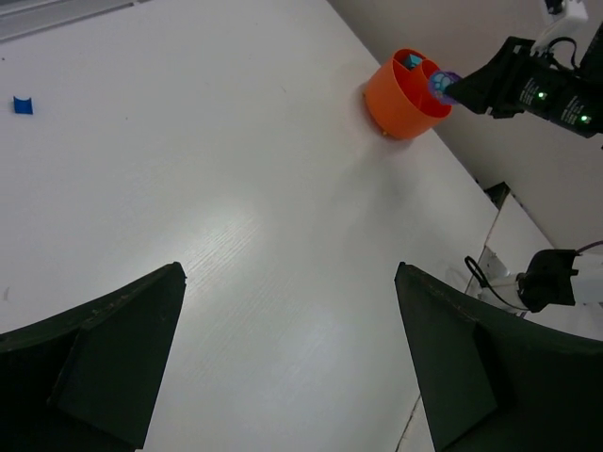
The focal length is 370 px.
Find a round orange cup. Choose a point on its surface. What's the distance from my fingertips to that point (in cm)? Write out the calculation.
Where the fingertips would meet: at (288, 272), depth ≈ 14.9 cm
Round orange cup: at (400, 104), depth ≈ 63.4 cm
Forward = object depth − fingertip depth = 63.4 − 14.9 = 48.5 cm
Right of the fingertips ≈ 17.2 cm
Down from the fingertips ≈ -22.9 cm
Total distance = √(forward² + right² + down²) = √(48.5² + 17.2² + (-22.9)²) = 56.3 cm
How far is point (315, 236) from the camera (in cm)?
54.5
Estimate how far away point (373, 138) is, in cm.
68.7
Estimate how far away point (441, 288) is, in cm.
11.2
